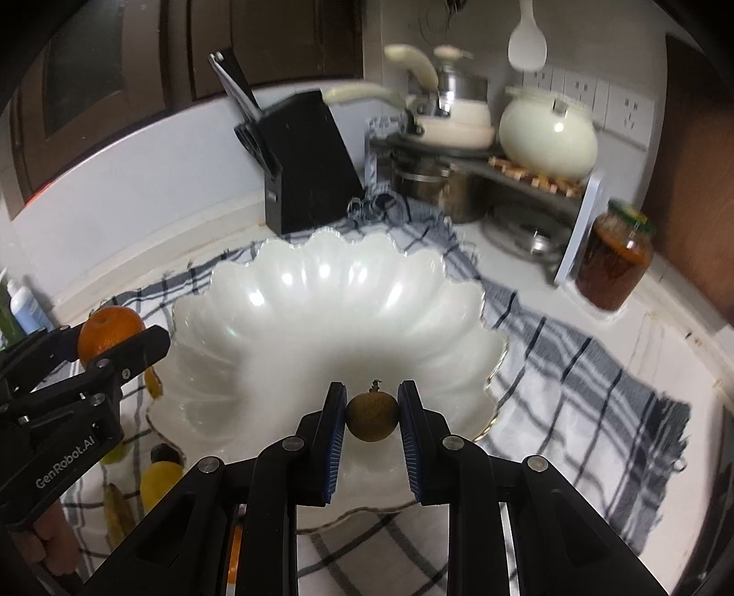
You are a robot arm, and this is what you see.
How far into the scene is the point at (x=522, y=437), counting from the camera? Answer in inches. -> 7.9in
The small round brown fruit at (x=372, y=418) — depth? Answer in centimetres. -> 10.6cm
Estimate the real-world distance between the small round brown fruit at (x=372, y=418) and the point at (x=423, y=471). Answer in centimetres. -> 4.0cm
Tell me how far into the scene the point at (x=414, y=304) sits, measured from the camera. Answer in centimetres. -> 28.3cm
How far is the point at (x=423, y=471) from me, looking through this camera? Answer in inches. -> 2.7in
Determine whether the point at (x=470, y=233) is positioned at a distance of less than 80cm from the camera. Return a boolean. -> true
